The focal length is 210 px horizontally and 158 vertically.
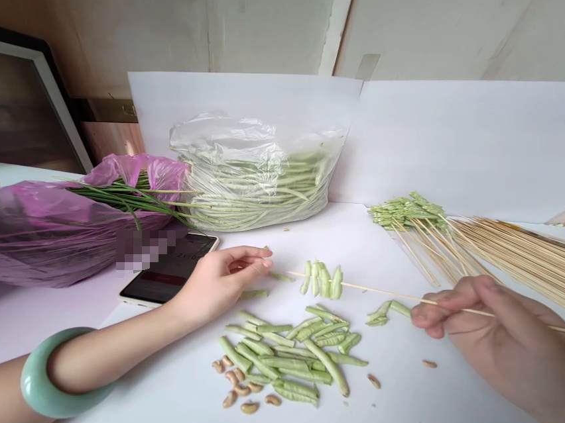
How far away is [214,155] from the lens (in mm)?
360

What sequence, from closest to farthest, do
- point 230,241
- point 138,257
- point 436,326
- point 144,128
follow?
point 436,326 < point 138,257 < point 230,241 < point 144,128

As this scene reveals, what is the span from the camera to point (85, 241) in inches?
8.29

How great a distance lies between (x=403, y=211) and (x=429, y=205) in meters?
0.045

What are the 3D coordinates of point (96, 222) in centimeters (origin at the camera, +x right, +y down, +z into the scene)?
(-20.9, 1.7, 20.1)

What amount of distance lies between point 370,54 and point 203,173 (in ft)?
1.417

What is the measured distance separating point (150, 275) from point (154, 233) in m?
0.105

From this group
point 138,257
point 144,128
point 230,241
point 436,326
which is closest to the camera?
point 436,326

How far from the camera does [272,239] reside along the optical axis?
0.403 metres

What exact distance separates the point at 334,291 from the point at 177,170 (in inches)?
12.38

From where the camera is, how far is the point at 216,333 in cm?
22.1

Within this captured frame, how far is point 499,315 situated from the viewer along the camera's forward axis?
18.4cm

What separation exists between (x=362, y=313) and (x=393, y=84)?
0.535 metres

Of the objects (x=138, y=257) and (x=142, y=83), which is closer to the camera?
(x=138, y=257)

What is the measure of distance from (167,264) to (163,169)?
0.200m

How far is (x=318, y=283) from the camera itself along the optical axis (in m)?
0.231

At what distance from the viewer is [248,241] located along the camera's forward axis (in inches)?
15.10

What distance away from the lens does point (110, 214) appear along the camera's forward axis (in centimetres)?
20.9

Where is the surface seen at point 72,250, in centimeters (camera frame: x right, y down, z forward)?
(-24.5, 6.2, 20.8)

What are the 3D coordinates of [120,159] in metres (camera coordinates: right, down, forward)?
(-0.304, -0.129, 0.335)

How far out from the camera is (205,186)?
34.0 cm

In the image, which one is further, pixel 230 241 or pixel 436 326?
pixel 230 241
